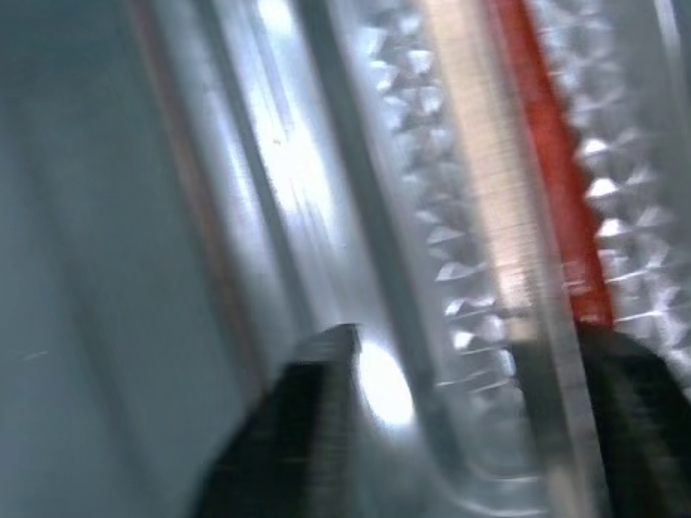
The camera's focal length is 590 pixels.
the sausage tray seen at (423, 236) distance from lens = 207 millimetres
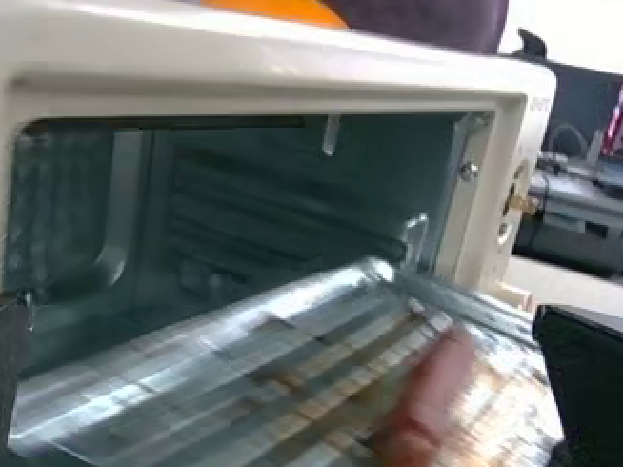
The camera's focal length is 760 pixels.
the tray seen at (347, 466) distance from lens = 207 millimetres
